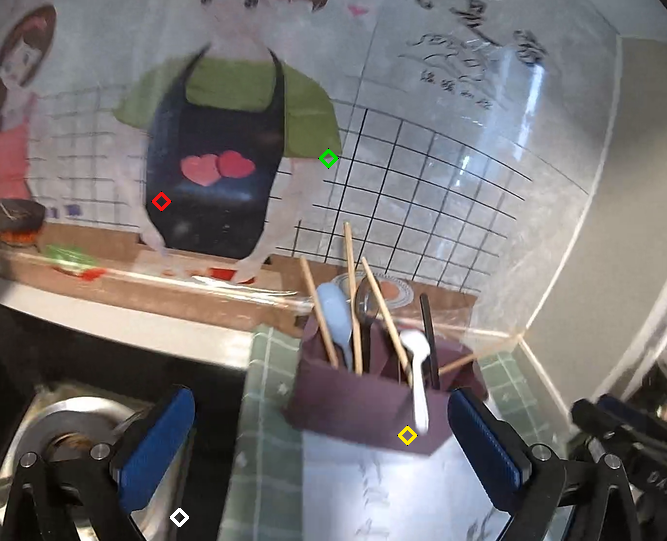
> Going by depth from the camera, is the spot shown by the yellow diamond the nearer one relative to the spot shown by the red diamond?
Yes.
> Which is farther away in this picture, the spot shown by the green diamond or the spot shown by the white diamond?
The spot shown by the green diamond.
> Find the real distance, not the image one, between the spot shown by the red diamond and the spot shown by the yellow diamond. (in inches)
~15.2 inches.
